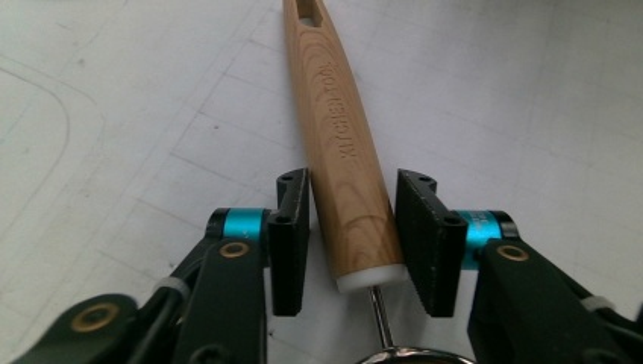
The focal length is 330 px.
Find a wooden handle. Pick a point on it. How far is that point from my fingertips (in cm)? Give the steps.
Where the fingertips would meet: at (349, 203), depth ~ 11.4 cm
Wooden handle: at (349, 190), depth ~ 8.5 cm
Ahead = object depth - fingertip depth = 8.5 - 11.4 = -2.9 cm
Right of the fingertips ~ -0.2 cm
Down from the fingertips ~ -0.5 cm
Total distance = sqrt(ahead**2 + right**2 + down**2) = sqrt((-2.9)**2 + (-0.2)**2 + (-0.5)**2) = 2.9 cm
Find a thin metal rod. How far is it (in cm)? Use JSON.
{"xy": [376, 294], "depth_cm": 8.1}
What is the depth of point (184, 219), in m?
0.11
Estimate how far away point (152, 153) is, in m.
0.12
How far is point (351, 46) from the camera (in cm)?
14.0
